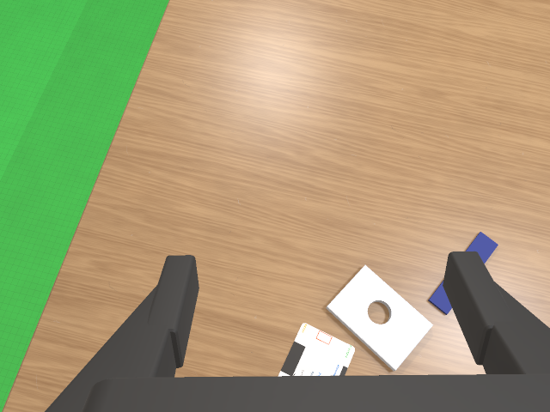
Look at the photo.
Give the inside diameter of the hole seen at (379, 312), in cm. About 2.2 centimetres
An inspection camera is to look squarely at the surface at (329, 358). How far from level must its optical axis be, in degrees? About 90 deg
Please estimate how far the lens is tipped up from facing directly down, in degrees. About 22 deg
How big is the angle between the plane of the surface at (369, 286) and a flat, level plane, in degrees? About 0 deg
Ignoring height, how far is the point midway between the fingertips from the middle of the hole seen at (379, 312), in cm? About 10.5 centimetres
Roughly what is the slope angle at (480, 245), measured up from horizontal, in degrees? About 0 deg
